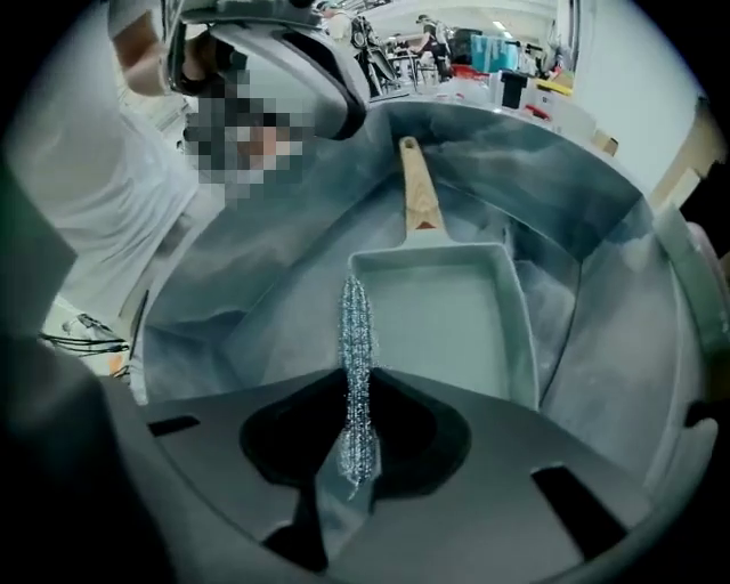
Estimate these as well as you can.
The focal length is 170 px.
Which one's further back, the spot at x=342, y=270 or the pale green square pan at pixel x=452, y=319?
The spot at x=342, y=270.
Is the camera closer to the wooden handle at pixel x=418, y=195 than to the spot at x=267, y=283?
Yes.
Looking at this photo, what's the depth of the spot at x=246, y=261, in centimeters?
Roughly 17.6 cm.
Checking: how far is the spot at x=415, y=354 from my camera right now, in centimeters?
Roughly 15.4 cm.
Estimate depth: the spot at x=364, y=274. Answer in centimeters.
Roughly 19.9 cm.
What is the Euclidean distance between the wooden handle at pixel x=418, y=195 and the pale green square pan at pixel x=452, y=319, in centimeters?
Roughly 13.6 cm.
